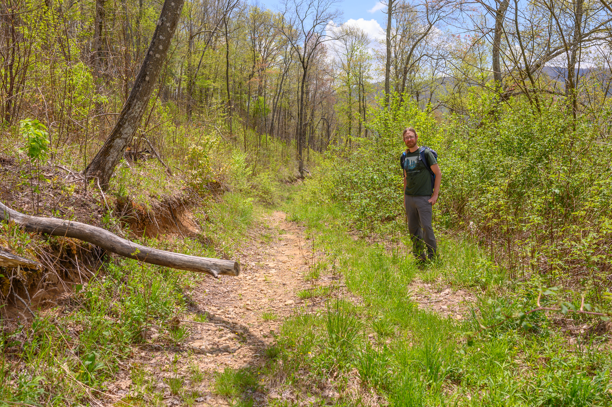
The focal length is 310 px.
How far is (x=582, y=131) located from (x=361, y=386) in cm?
542

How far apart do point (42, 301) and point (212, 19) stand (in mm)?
25005

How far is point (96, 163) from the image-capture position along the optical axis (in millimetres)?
4602

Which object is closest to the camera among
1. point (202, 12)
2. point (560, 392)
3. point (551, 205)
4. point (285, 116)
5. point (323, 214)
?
point (560, 392)

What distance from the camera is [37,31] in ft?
16.7

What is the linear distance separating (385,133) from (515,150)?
5224 millimetres

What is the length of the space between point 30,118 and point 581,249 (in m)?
7.92

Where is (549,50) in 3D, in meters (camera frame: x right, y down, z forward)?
(4.96, -3.12, 6.38)

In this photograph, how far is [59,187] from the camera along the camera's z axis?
408 centimetres

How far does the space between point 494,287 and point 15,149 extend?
21.6 feet

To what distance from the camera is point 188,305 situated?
4.27 metres

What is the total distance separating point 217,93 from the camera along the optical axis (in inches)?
1068

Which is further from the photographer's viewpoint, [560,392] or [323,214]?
[323,214]

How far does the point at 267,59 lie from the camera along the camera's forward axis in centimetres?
2545

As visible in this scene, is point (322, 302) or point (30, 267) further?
point (322, 302)

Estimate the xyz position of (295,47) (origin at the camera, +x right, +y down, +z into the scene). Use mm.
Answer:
(-700, -10194, 20438)

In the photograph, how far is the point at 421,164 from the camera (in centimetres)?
516

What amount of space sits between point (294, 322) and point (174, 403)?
5.15 feet

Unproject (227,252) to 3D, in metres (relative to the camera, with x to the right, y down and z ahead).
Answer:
(-1.58, 0.99, 6.29)

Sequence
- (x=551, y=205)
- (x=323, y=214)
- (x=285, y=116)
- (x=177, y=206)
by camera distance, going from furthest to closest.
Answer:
1. (x=285, y=116)
2. (x=323, y=214)
3. (x=177, y=206)
4. (x=551, y=205)

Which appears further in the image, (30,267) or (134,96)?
(134,96)

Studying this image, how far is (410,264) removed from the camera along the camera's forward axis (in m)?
5.23

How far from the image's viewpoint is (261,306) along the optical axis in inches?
185
